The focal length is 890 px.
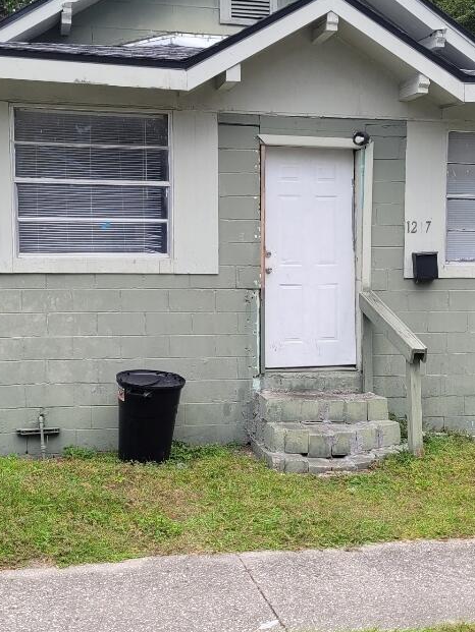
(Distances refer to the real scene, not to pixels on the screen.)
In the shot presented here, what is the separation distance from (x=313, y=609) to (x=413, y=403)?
3.65 meters

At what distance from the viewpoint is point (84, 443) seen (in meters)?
8.16

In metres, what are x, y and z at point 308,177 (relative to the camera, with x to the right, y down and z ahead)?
(0.69, -1.34, 8.76)

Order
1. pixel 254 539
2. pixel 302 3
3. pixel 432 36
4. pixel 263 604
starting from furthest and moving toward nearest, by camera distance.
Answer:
pixel 432 36, pixel 302 3, pixel 254 539, pixel 263 604

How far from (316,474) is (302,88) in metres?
3.70

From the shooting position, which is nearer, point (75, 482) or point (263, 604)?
point (263, 604)

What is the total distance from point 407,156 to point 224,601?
549 centimetres

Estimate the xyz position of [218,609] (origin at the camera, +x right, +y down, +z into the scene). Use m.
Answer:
(-0.10, 1.52, 4.54)

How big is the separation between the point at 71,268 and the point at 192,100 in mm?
1887

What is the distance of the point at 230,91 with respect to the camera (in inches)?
332

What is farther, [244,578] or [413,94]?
[413,94]

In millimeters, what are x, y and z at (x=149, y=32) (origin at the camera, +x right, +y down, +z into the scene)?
(-964, -3134, 10197)

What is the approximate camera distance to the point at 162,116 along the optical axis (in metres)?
8.41

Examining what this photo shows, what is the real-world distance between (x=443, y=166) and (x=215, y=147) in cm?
231

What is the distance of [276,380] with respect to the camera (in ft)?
28.1

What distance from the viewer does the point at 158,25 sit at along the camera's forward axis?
10237 millimetres

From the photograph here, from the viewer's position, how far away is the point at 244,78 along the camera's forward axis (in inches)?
333

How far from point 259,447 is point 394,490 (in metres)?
1.49

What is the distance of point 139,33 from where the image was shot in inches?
400

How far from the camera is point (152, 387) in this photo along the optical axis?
7442 mm

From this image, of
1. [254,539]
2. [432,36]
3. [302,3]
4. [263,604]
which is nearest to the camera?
[263,604]

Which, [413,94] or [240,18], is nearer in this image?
[413,94]

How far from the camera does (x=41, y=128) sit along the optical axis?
8193 millimetres
